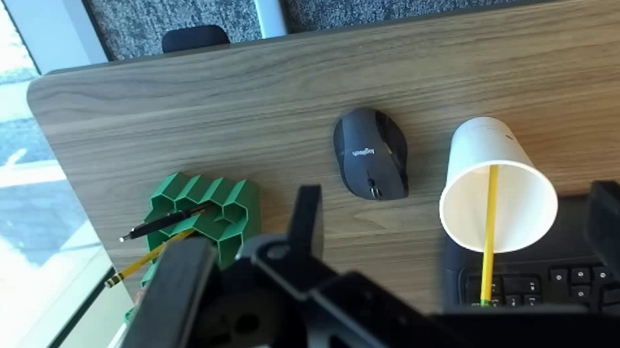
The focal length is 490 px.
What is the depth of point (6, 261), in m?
1.785
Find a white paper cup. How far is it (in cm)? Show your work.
Position in the image: (486, 146)
Edges: (443, 225), (529, 159)
Size in the image = √((529 − 443)² + (225 − 159)²) = 108 px
True size ≈ 8.6 cm
Depth = focal length × true size ÷ size in the image = 490 × 8.6 ÷ 108 = 39.0 cm
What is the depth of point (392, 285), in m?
0.579
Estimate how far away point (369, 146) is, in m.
0.453
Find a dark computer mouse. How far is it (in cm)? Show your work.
Position in the image: (371, 146)
Edges: (369, 108), (372, 199)
Size in the image = √((372 − 369)² + (199 − 108)²) = 91 px
True size ≈ 8.9 cm
Depth = focal length × true size ÷ size in the image = 490 × 8.9 ÷ 91 = 47.9 cm
